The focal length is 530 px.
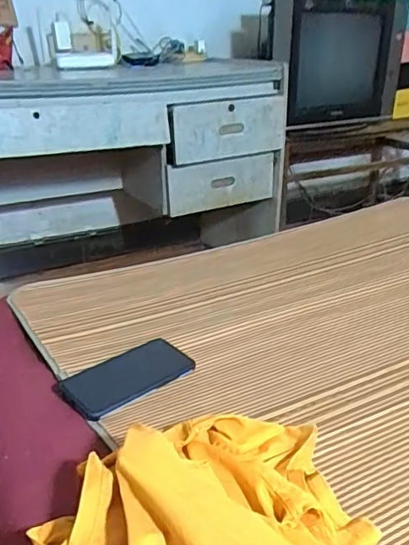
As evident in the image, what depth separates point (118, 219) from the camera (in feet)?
6.989

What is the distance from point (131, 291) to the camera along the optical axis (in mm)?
882

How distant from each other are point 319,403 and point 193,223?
1.608 meters

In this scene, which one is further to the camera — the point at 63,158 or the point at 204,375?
the point at 63,158

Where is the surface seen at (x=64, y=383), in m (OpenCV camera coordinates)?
(-0.165, 0.132, 0.620)

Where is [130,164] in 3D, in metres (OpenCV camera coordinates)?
(-0.227, -0.330, 1.697)

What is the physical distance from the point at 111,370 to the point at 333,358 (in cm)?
29.5

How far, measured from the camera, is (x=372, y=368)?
680 millimetres

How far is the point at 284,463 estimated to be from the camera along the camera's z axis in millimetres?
488

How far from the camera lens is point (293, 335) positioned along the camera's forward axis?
762 mm

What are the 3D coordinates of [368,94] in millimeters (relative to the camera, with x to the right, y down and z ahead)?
(623, -664, 2082)

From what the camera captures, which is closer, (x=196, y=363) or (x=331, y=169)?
(x=196, y=363)

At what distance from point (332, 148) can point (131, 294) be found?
1.490m

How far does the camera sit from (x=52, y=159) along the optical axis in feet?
5.078

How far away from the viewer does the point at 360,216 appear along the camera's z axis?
1162mm

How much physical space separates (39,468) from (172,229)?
5.483 ft

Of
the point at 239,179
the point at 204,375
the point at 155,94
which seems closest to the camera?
the point at 204,375

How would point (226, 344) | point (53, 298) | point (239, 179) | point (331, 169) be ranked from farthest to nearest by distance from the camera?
point (331, 169) → point (239, 179) → point (53, 298) → point (226, 344)

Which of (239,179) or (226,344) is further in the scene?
(239,179)

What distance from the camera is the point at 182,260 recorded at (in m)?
1.010

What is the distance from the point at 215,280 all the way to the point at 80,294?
22.8cm

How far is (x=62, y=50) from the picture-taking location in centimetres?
176.3

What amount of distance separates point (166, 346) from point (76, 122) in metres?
0.906
